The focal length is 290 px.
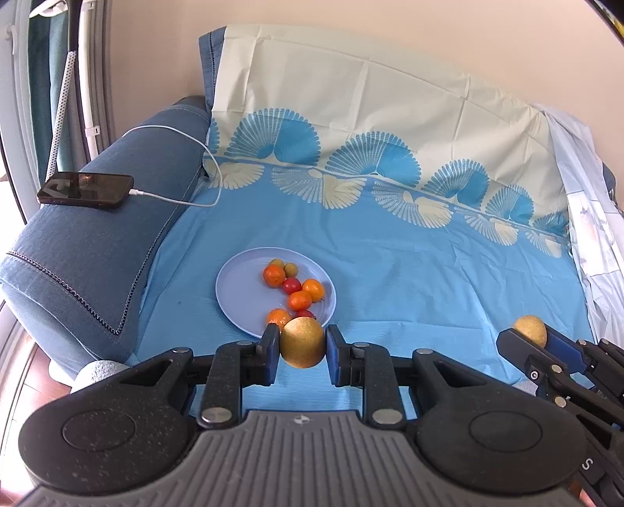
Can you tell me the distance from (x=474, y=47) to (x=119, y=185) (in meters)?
1.060

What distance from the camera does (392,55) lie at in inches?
24.74

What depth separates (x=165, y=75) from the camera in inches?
30.52

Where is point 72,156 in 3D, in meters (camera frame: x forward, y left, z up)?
(0.679, 0.762, 0.342)

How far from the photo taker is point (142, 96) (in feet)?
2.683

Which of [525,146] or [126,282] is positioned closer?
[126,282]

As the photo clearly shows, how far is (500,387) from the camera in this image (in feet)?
0.203

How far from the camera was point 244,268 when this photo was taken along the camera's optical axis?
1.659 feet

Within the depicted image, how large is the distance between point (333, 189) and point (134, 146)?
0.504 m

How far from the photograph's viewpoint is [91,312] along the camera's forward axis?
27.7 centimetres

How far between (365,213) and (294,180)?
0.691 feet

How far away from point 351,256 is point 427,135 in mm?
475

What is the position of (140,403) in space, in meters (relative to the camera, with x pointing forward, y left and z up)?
(0.058, 0.041, -0.036)

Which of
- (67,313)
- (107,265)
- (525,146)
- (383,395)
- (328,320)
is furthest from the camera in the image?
(525,146)

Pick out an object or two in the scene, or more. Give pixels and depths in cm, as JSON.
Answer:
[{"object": "blue sheet", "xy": [409, 281], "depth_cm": 57.3}, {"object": "plate", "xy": [238, 289], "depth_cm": 47.3}, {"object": "phone", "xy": [85, 189], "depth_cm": 33.5}, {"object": "draped backrest", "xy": [370, 105], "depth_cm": 70.7}, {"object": "sofa armrest", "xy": [97, 242], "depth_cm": 31.6}]

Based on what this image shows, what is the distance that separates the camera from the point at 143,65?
2.417ft

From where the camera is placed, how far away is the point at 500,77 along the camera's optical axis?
2.239 feet

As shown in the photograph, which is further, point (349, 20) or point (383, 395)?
point (349, 20)
